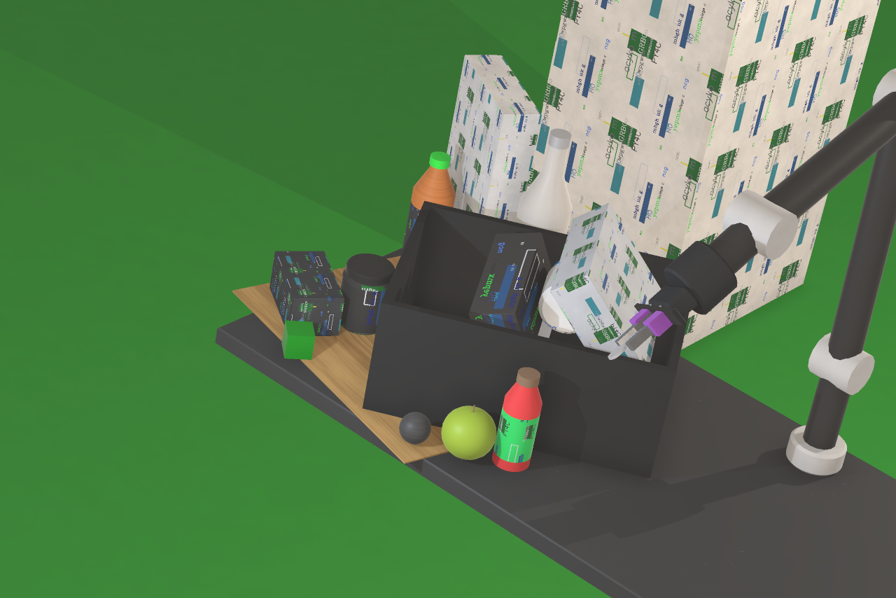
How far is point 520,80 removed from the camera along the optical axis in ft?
20.87

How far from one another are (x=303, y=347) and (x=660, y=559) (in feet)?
1.97

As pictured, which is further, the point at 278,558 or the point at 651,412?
the point at 278,558

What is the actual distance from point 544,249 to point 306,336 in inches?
13.98

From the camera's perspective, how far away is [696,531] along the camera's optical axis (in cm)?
333.9

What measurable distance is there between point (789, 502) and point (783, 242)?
54.9cm

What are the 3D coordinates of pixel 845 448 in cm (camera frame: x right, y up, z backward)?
(54.8, -20.6, -350.9)

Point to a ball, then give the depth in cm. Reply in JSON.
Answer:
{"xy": [415, 428], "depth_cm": 337.4}

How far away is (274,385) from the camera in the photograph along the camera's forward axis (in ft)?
16.44

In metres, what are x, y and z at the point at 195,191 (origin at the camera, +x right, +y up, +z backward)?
(-0.557, 0.237, -5.619)

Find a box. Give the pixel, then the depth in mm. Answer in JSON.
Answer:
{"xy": [603, 282], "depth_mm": 3359}

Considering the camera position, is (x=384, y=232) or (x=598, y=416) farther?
(x=384, y=232)

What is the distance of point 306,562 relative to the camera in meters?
4.54

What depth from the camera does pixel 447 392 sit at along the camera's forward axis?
3.42 m

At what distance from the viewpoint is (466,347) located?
3.38 metres

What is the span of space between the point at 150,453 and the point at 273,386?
1.159ft

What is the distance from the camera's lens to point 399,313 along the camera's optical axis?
11.058ft

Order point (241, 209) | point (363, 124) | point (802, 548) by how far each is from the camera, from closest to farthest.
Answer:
point (802, 548) → point (241, 209) → point (363, 124)

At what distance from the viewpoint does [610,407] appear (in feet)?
11.09
